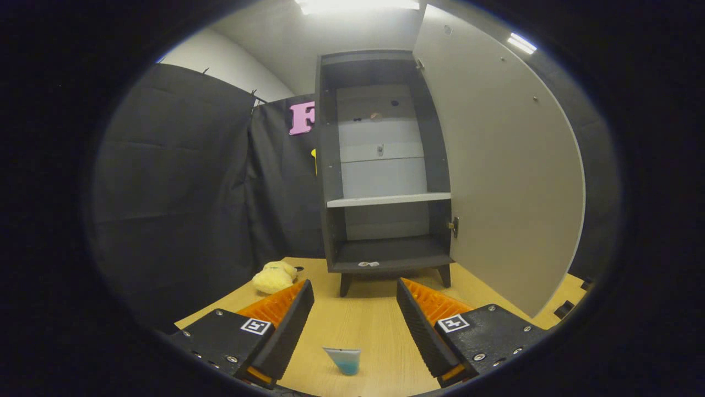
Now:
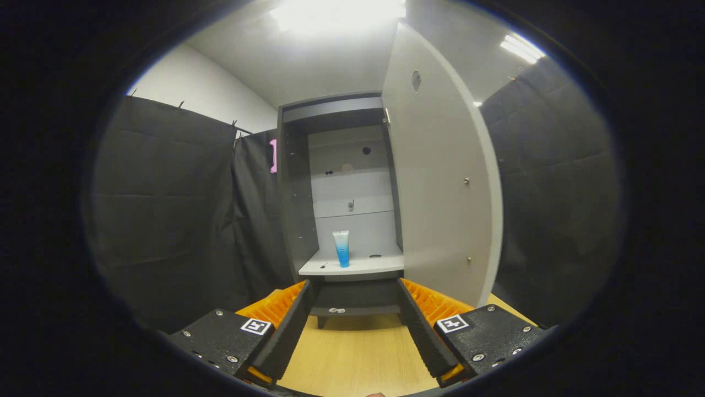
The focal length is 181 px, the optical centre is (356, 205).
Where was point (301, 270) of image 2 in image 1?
[329, 203]
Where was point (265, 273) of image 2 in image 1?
[273, 239]
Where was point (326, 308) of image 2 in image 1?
[354, 262]
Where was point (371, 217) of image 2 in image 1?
[400, 162]
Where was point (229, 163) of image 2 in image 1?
[245, 126]
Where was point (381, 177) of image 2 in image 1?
[410, 125]
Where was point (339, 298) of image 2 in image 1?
[369, 250]
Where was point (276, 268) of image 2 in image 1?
[287, 233]
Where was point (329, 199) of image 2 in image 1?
[357, 144]
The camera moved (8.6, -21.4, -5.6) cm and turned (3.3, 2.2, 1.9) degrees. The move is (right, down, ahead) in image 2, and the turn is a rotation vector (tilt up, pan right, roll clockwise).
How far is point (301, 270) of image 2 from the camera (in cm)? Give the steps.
In image 1: (329, 203)
Lens distortion: too large to triangulate
Estimated depth ≈ 51.3 cm
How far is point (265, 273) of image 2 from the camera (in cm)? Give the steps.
In image 1: (273, 239)
Lens distortion: too large to triangulate
Estimated depth ≈ 101.9 cm
